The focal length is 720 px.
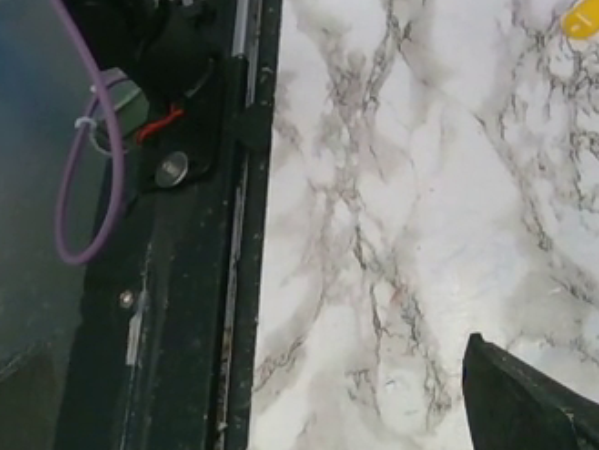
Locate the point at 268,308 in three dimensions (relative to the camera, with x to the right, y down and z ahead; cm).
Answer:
(-1.9, 5.1, 43.1)

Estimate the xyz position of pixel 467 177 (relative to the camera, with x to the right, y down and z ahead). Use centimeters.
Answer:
(9.3, -2.6, 40.3)

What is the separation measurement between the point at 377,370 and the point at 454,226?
8.9 cm

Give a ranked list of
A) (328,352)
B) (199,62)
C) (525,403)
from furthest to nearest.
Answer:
(199,62) → (328,352) → (525,403)

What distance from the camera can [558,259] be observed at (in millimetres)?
354

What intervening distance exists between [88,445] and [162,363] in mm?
72

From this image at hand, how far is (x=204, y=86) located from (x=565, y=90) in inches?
10.40

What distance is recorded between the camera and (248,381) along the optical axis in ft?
1.37

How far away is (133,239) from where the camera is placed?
519mm

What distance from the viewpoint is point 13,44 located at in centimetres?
76.4

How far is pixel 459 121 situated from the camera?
16.69 inches

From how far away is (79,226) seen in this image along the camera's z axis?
559 millimetres

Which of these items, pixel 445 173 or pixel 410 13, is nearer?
pixel 445 173

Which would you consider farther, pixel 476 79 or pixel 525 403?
pixel 476 79

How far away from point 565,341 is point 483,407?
220 millimetres

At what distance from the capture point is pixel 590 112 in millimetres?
383

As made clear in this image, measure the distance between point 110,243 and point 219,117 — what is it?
0.12 m

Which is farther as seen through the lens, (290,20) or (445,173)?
(290,20)

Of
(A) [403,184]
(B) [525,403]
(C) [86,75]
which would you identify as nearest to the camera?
(B) [525,403]

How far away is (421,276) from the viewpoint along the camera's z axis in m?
0.39

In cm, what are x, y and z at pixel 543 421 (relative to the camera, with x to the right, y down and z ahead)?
(3.5, 2.9, 10.2)

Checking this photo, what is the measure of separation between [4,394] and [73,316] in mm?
413

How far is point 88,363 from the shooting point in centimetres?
48.5
